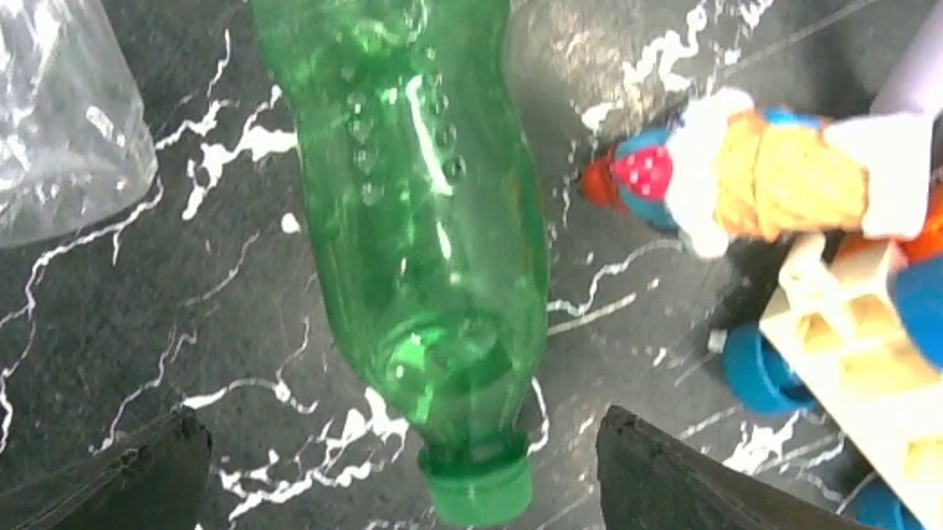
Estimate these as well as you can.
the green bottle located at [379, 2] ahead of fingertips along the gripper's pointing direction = 6.3 centimeters
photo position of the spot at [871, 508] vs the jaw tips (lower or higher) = lower
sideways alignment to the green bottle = 0.4 centimeters to the left
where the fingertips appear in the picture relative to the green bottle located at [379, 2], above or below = below
